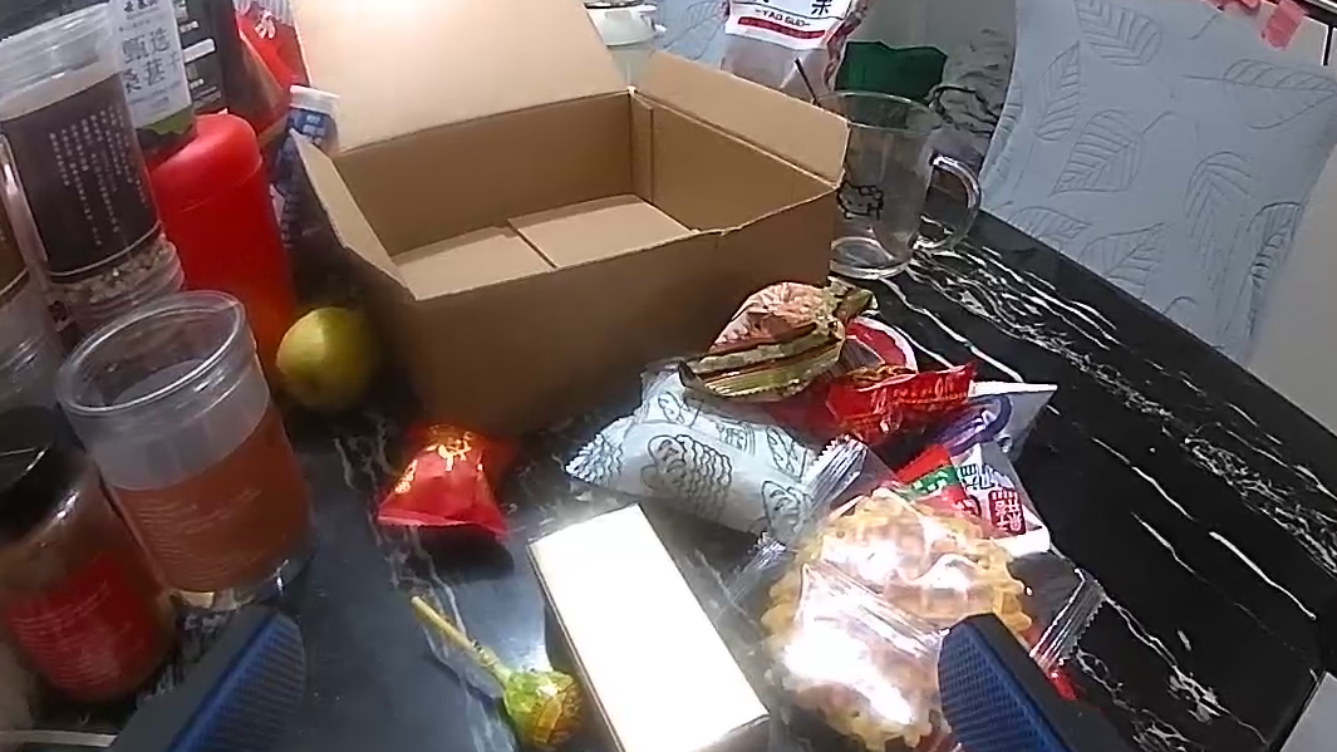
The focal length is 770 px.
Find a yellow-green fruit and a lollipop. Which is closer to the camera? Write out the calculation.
Yellow-green fruit: pixel (325, 358), depth ~ 36.6 cm
Lollipop: pixel (536, 703), depth ~ 23.3 cm
Compare the depths: 23.3 < 36.6
Closer to the camera: lollipop
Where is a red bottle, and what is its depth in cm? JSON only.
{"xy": [222, 220], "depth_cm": 34.1}
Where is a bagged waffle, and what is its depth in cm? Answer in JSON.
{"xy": [881, 634], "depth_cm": 23.3}
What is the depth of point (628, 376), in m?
0.388
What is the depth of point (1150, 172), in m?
0.683
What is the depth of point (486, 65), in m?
0.532
